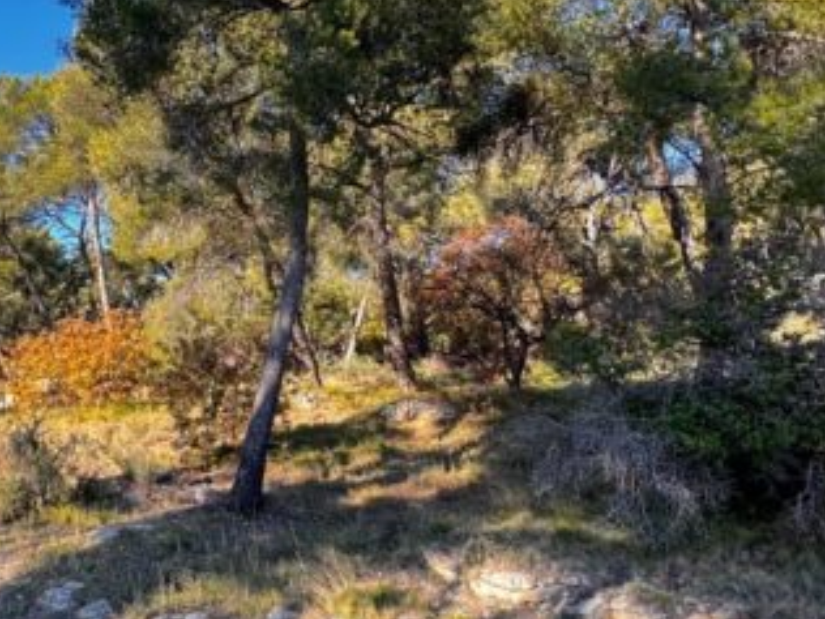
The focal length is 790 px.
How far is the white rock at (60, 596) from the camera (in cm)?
525.0
